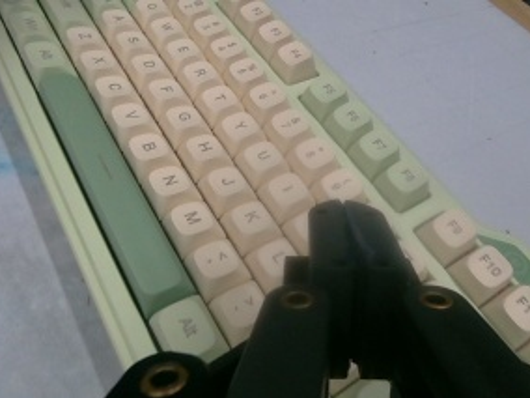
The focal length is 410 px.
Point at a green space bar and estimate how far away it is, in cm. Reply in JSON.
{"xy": [148, 262], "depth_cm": 13.4}
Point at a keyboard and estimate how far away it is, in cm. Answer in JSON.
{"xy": [198, 131], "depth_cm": 17.0}
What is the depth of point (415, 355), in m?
0.067
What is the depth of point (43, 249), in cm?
15.7
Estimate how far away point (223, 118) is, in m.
0.178
